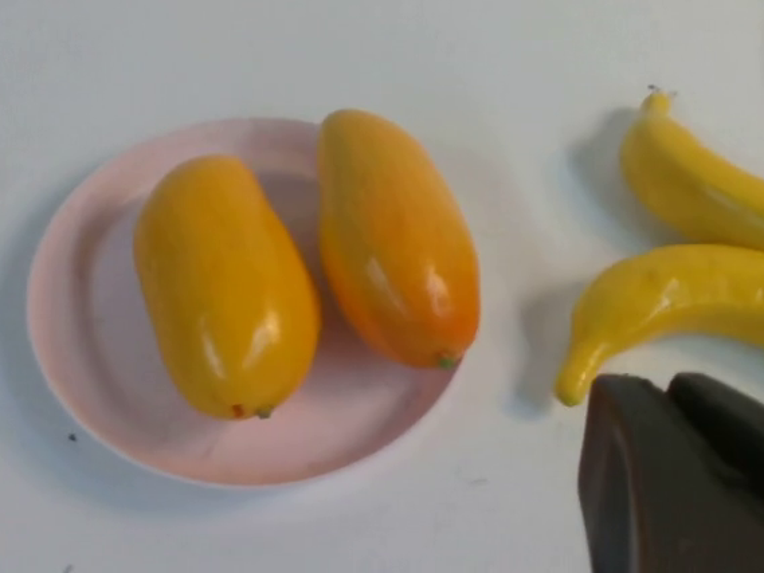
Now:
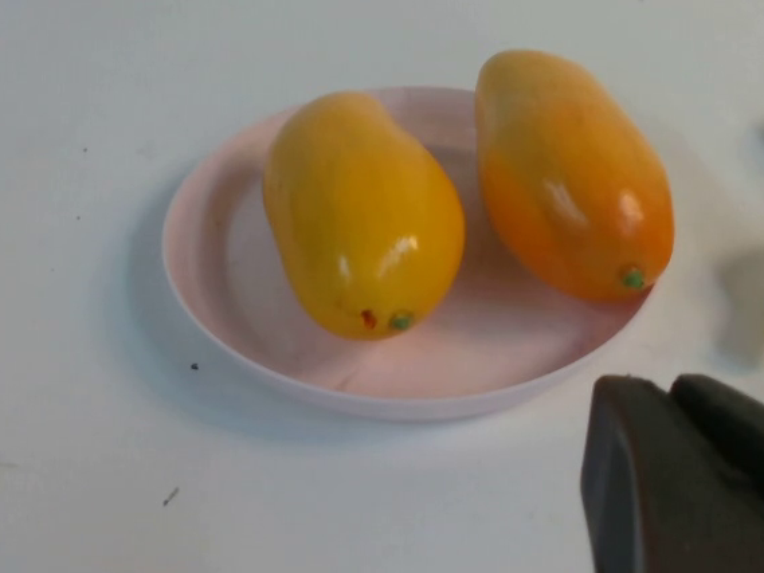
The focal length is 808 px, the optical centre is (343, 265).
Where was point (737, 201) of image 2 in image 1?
[544, 235]
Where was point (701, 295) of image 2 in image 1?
[506, 339]
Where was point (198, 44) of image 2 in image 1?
[40, 33]
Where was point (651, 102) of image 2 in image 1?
[481, 118]
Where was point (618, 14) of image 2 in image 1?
[459, 1]
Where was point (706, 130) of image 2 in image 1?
[526, 152]
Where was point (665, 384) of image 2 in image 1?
[471, 431]
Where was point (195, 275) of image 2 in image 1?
[64, 345]
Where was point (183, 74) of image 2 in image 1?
[28, 74]
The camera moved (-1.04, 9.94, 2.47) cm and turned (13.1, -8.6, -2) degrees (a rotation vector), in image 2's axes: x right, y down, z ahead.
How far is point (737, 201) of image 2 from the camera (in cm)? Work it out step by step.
Match in image 1: (544, 235)
Lens distortion: small
With the camera's turn undone = (544, 235) rotated by (-13.1, 8.6, 2) degrees = (682, 435)
Disparity in y = 435 - 201 = 234 px
Pixels from centre = 435 - 265 = 170 px
Depth = (focal length * move down - pixels from centre * move ahead) / disparity = (808 * 9.94 - 170 * 2.47) / 234 = (8031.52 - 419.9) / 234 = 7611.62 / 234 = 32.5 cm
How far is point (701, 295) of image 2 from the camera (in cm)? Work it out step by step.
Match in image 1: (506, 339)
Lens distortion: small
With the camera's turn undone = (506, 339) rotated by (-13.1, 8.6, 2) degrees = (643, 550)
Disparity in y = 550 - 295 = 255 px
Pixels from centre = 550 - 265 = 285 px
Depth = (focal length * move down - pixels from centre * move ahead) / disparity = (808 * 9.94 - 285 * 2.47) / 255 = (8031.52 - 703.95) / 255 = 7327.57 / 255 = 28.7 cm
